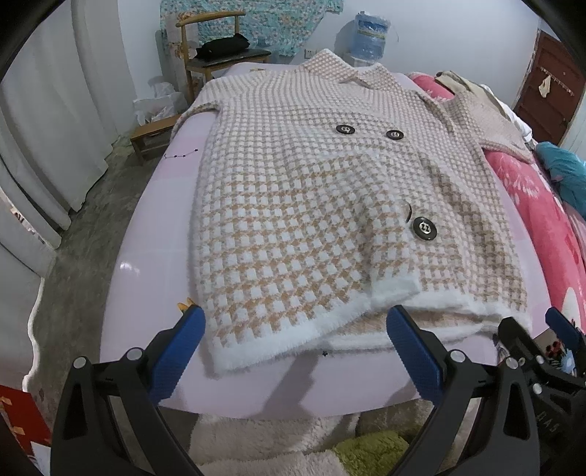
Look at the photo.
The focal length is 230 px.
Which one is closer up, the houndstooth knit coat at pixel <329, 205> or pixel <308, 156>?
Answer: The houndstooth knit coat at pixel <329, 205> sits closer.
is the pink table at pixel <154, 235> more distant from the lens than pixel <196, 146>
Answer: no
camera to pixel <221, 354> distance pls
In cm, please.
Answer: 11.8 centimeters or so.
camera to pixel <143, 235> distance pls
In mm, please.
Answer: About 171 millimeters from the camera.
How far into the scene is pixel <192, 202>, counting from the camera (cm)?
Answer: 18.5 centimeters from the camera.
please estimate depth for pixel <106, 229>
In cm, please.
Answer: Roughly 74.8 centimeters.
